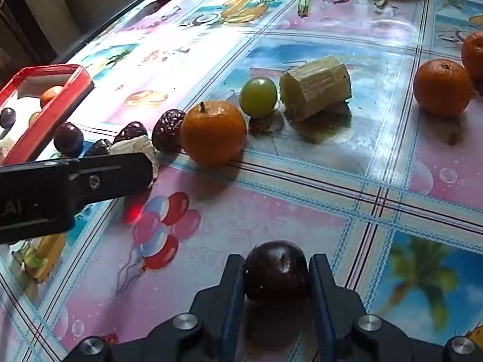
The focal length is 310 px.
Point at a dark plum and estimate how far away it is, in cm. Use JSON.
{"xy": [277, 270], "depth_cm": 11.1}
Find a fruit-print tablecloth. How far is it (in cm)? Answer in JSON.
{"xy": [455, 178], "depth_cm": 14.0}
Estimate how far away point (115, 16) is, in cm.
43.9
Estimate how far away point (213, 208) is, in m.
0.158
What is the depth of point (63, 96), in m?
0.250
